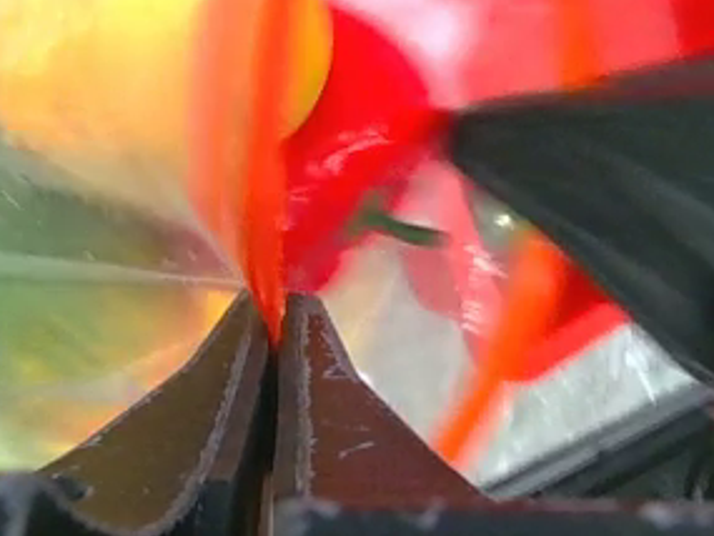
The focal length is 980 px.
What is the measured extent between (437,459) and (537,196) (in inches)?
5.50

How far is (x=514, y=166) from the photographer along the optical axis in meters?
0.22

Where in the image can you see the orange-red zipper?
(256, 41)

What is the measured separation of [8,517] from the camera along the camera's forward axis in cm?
3.5

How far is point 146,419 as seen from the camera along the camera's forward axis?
0.09 meters

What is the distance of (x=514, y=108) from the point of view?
0.21 meters

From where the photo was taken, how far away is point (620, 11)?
0.47 meters

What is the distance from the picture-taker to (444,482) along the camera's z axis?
79 millimetres

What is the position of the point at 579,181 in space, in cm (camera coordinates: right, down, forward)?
(4.8, -1.9, 21.1)

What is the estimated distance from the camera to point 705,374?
0.21 metres

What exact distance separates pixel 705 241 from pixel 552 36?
0.899ft

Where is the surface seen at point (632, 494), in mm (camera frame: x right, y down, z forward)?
(138, 113, 506)

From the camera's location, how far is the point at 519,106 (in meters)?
0.21

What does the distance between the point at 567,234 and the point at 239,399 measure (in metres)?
0.13
